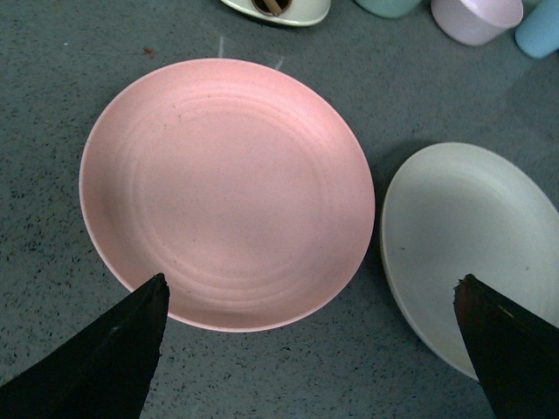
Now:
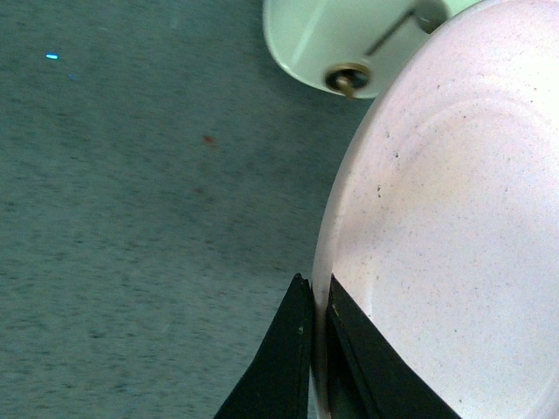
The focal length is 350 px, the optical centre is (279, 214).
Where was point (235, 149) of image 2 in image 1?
[172, 60]
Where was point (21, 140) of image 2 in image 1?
out of view
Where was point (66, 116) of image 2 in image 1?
[20, 23]
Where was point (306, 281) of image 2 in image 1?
on the gripper
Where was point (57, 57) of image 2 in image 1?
out of view
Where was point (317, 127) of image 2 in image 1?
[254, 52]
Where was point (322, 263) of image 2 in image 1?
moved
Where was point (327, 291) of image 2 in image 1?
on the gripper
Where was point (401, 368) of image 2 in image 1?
on the gripper
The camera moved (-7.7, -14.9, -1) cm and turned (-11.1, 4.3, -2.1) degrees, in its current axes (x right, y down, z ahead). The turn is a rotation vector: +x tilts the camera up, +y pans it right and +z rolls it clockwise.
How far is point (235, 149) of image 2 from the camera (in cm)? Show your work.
Same point in image 1: (172, 60)
Lens distortion: small
Corrected for the turn = (172, 60) rotated by (11.1, -4.3, 2.1) degrees = (136, -41)
Shift in y = -41 - 149 = -190 px
Pixels from centre = -41 - 214 = -255 px
Depth = (focal length * move down - pixels from centre * move ahead) / shift = (350 * (-14.9) - (-255) * (-1)) / (-190) = (-5215 - 255) / (-190) = -5470 / (-190) = 28.8 cm
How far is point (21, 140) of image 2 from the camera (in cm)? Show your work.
Same point in image 1: out of view, so can't triangulate
Depth ≈ 23.3 cm
